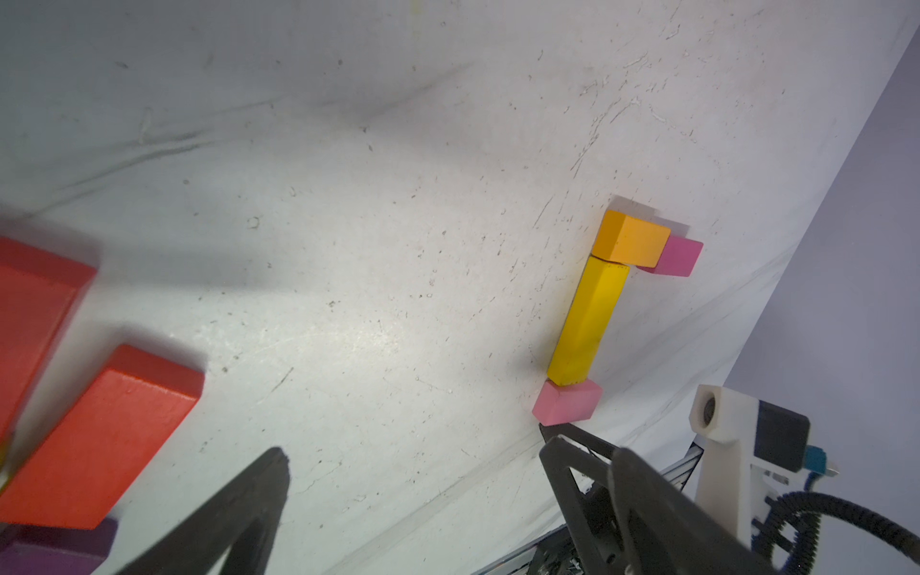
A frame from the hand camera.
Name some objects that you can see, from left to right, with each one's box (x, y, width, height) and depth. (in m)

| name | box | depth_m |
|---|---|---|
| red block | [0, 345, 204, 184] | 0.107 |
| yellow block | [547, 256, 83, 130] | 0.217 |
| yellow block | [592, 210, 78, 57] | 0.208 |
| pink block | [637, 235, 66, 42] | 0.255 |

